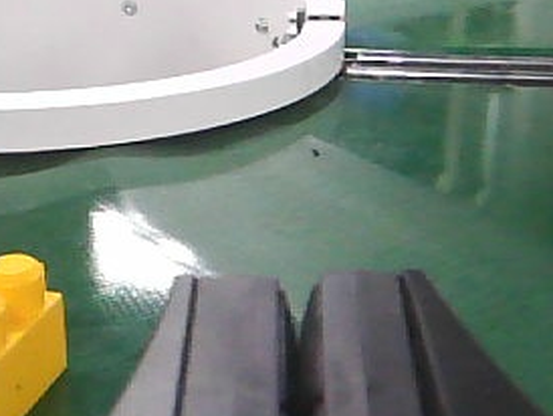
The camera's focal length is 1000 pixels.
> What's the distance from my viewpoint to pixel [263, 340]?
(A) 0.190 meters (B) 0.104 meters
B
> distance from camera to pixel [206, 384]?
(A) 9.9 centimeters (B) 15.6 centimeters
A
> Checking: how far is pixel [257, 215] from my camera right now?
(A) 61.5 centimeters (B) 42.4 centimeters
A
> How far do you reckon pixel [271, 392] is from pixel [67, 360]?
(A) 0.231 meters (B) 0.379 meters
B
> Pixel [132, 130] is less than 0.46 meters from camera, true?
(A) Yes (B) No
B
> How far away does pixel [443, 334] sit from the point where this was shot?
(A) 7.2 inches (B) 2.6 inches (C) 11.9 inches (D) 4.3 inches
D
